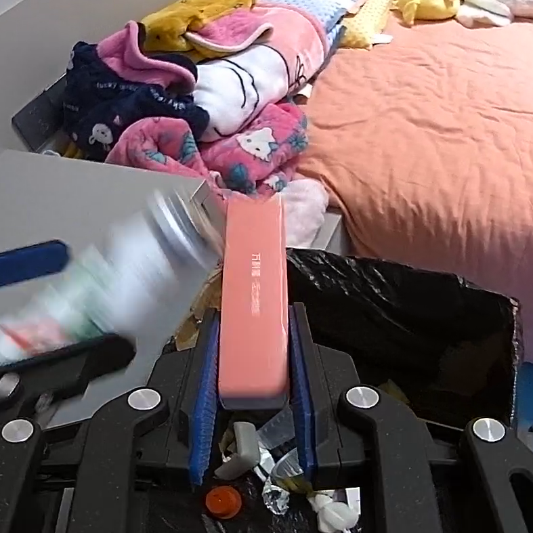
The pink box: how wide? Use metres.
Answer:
0.018 m
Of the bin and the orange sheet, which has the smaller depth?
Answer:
the bin
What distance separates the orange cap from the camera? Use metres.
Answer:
0.420 m
